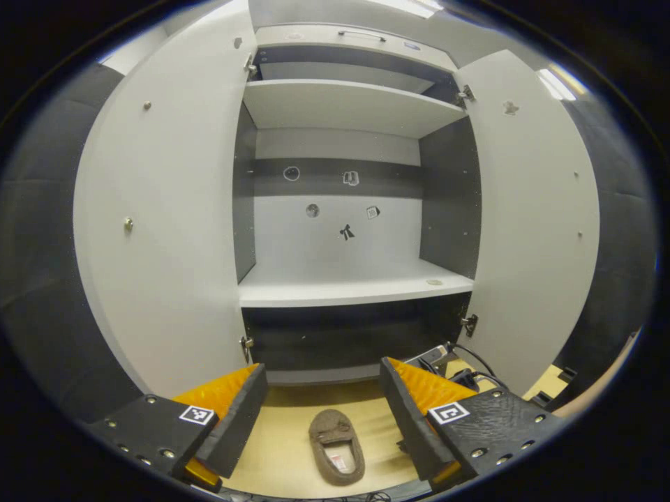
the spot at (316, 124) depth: 504 mm
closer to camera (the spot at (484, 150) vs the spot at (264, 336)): The spot at (484, 150)
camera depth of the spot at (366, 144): 559 mm
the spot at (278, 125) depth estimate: 493 mm
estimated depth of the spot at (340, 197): 572 mm
